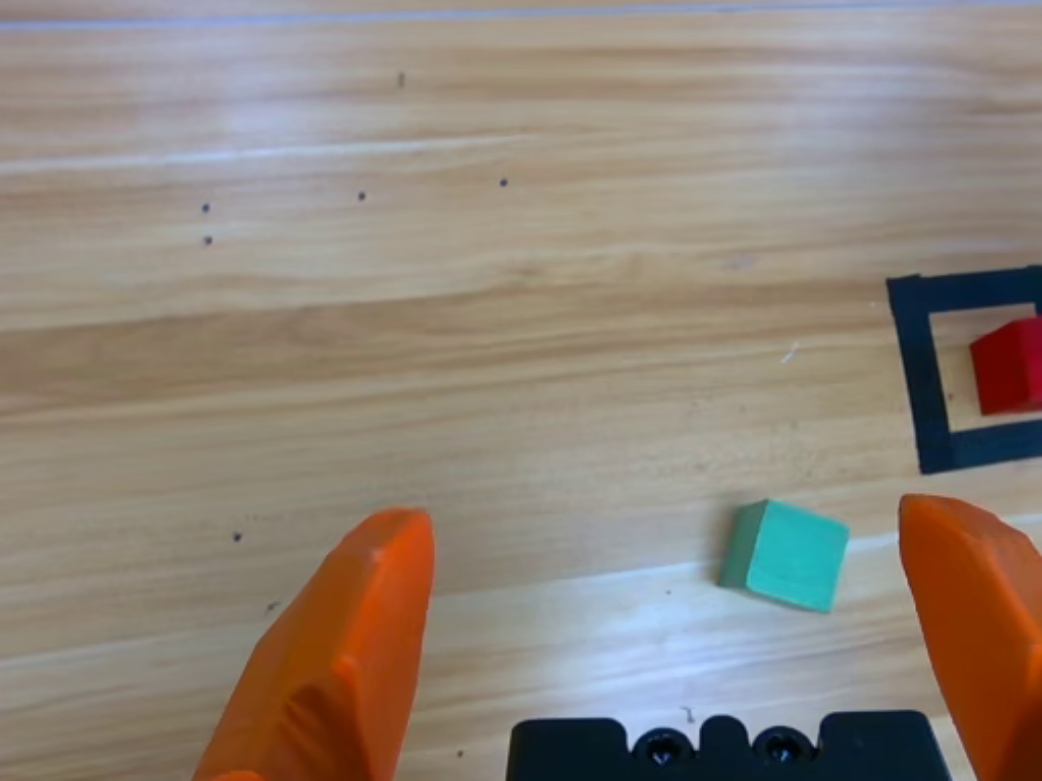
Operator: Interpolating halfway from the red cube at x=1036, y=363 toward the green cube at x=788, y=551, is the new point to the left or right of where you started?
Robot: Left
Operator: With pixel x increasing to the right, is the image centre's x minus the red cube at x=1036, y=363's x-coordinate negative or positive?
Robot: Negative
